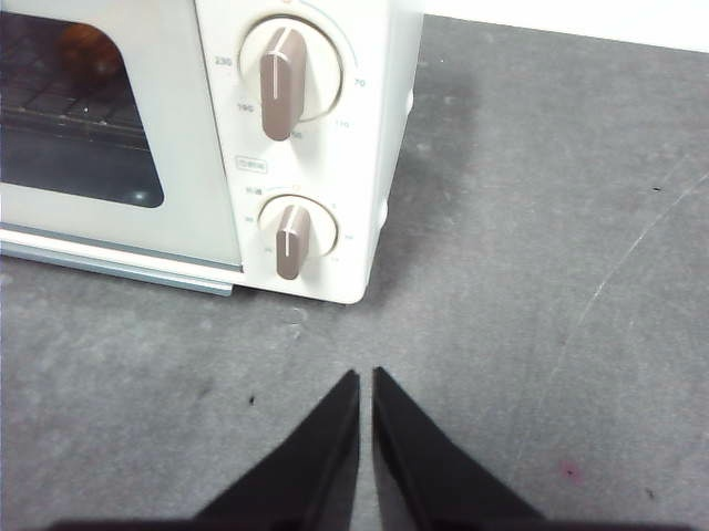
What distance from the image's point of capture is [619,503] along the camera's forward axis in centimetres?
22.9

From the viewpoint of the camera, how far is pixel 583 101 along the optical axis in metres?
0.482

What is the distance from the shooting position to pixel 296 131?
0.621ft

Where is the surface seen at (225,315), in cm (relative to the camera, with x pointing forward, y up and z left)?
(28.6, -3.0, 7.9)

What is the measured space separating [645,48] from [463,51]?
0.220 meters

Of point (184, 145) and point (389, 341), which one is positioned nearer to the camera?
point (184, 145)

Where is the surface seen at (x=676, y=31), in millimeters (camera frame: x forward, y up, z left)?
(565, 264, -354)

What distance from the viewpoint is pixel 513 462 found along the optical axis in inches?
9.41

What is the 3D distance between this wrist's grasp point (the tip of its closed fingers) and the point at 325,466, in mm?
47

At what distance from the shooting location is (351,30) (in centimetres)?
15.9

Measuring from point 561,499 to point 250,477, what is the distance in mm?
202

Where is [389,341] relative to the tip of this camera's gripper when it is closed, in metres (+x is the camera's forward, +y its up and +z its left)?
(0.159, -0.014, -0.014)

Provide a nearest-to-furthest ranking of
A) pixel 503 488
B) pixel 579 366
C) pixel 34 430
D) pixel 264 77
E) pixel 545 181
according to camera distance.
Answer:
1. pixel 503 488
2. pixel 264 77
3. pixel 34 430
4. pixel 579 366
5. pixel 545 181

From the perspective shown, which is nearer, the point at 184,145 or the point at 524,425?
the point at 184,145

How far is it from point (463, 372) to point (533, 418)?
4.1 cm

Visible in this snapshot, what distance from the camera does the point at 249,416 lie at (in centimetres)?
24.7

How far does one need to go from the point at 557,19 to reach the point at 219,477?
1.944ft

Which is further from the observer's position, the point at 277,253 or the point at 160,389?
the point at 160,389

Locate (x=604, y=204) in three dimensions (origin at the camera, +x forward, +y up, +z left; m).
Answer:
(0.377, 0.045, -0.181)

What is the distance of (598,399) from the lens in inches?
10.43

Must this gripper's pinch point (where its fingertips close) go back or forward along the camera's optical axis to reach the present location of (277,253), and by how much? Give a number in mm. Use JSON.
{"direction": "forward", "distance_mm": 93}

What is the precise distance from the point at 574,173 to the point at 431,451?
1.222ft

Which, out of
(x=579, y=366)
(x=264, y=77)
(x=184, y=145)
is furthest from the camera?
(x=579, y=366)

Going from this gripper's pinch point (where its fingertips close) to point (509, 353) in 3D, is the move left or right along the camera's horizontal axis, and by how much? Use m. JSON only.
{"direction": "right", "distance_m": 0.081}

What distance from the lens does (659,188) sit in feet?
1.296

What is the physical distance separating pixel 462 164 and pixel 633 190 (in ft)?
0.435

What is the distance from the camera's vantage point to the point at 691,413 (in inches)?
10.34
